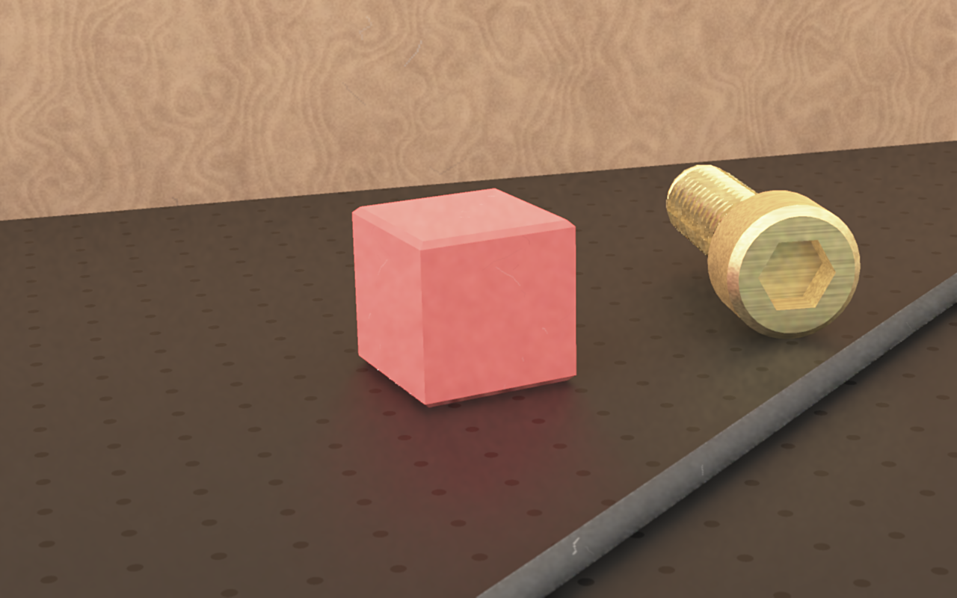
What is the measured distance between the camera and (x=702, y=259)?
1.419 feet

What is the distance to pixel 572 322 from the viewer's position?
341mm

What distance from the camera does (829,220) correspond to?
0.36 meters

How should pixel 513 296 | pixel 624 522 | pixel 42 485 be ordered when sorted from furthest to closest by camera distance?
1. pixel 513 296
2. pixel 42 485
3. pixel 624 522

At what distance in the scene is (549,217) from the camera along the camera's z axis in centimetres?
33.8

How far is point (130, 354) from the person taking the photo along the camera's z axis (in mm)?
368

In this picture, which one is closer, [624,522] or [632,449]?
[624,522]

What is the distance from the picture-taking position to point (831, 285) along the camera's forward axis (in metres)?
0.36

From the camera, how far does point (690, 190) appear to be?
413 millimetres

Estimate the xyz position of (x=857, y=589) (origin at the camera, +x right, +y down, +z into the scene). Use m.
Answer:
(0.059, 0.045, 0.254)

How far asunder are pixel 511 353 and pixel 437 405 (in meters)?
0.02

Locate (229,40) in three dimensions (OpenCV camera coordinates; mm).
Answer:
(-74, -77, 491)

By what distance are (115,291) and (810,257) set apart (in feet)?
0.57

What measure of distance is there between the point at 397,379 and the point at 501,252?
36 millimetres

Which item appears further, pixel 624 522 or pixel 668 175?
pixel 668 175

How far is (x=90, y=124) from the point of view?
0.49 metres

